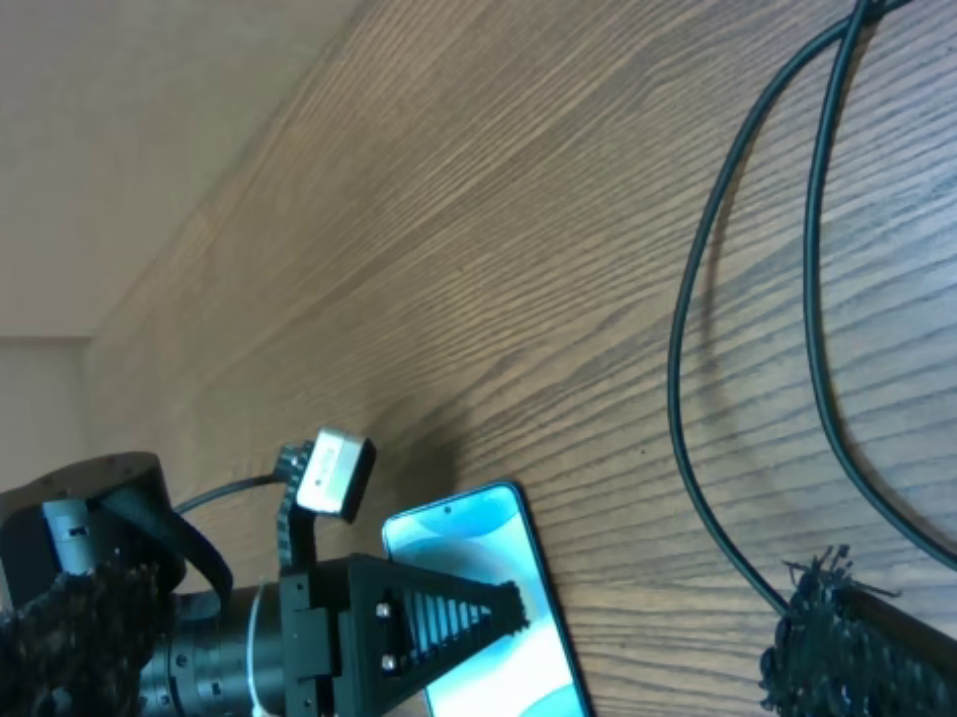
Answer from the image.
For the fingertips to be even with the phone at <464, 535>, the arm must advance 19.3 centimetres.
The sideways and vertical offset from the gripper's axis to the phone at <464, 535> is 0.6 centimetres left and 14.6 centimetres down.
